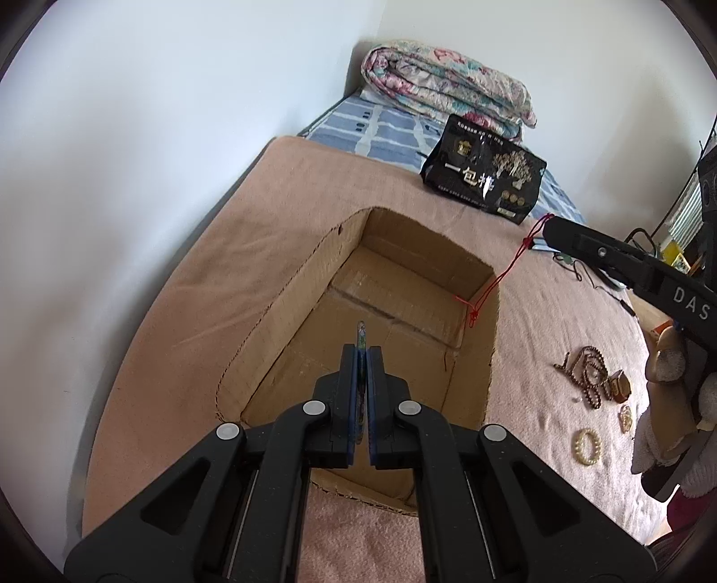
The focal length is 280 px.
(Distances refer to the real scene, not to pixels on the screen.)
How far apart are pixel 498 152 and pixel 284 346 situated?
48.3 cm

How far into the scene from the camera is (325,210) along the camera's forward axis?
1.233ft

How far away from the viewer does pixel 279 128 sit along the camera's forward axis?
47.2 cm

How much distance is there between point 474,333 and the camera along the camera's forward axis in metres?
0.27

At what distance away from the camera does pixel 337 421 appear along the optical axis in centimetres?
7.6

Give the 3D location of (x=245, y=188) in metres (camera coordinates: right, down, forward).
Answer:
(-0.168, -0.139, 0.367)

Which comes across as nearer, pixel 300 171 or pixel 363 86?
pixel 300 171

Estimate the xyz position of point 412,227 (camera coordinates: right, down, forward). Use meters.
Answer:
(0.059, -0.061, 0.300)

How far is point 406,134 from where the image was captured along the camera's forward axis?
727 mm

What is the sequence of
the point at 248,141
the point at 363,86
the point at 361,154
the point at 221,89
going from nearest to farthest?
the point at 221,89, the point at 248,141, the point at 361,154, the point at 363,86

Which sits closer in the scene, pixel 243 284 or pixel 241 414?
pixel 241 414

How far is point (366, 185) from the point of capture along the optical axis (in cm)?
44.3

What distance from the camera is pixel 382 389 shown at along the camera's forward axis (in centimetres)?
8.8

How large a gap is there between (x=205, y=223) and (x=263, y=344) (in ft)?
0.77

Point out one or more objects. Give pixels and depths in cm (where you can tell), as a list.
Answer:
- small brown box (620, 388)
- pink blanket (251, 278): 27.6 cm
- brown bead necklace (589, 376)
- pearl bracelet (587, 446)
- open cardboard box (385, 314): 28.1 cm

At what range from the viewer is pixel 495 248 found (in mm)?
427

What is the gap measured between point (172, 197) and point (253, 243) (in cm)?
11.4

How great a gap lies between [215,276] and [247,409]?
145mm
